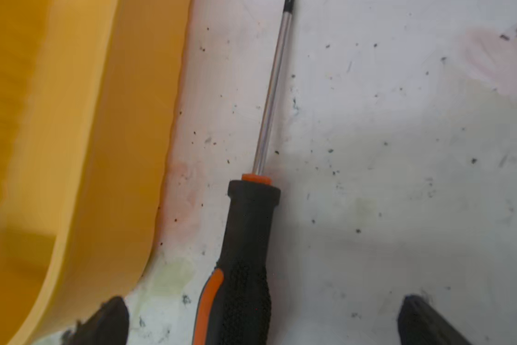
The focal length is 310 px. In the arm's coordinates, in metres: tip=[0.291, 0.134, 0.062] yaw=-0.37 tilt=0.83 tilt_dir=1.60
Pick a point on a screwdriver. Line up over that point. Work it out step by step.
Screwdriver: pixel (231, 329)
Where the gripper would land: (307, 284)
Gap right in the image: about -0.022 m
Gap up in the image: about -0.012 m
Image right, in the arm's axes = (cos(yaw), sin(yaw)) = (cos(-0.37), sin(-0.37)) = (0.932, -0.362)
Image up, in the arm's axes = (-sin(yaw), cos(yaw)) = (0.362, 0.932)
Move = gap right * image right + gap up * image up = -0.022 * (0.932, -0.362) + (-0.012) * (0.362, 0.932) = (-0.025, -0.003) m
Goal = tip + move = (0.291, 0.134) + (-0.025, -0.003) = (0.266, 0.131) m
Distance to move = sqrt((-0.025)^2 + (-0.003)^2) = 0.025 m
Lined up to begin with (within 0.02 m)? 0.025 >= 0.02, so no
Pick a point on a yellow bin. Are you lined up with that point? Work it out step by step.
Yellow bin: pixel (6, 228)
Where the gripper would land: (307, 284)
Gap right in the image: about -0.210 m
Gap up in the image: about 0.025 m
Image right, in the arm's axes = (cos(yaw), sin(yaw)) = (cos(-0.37), sin(-0.37)) = (0.932, -0.362)
Image up, in the arm's axes = (-sin(yaw), cos(yaw)) = (0.362, 0.932)
Move = gap right * image right + gap up * image up = -0.210 * (0.932, -0.362) + 0.025 * (0.362, 0.932) = (-0.187, 0.099) m
Goal = tip + move = (0.291, 0.134) + (-0.187, 0.099) = (0.104, 0.233) m
Distance to move = sqrt((-0.187)^2 + 0.099^2) = 0.212 m
Lined up (within 0.02 m)? 0.212 >= 0.02, so no
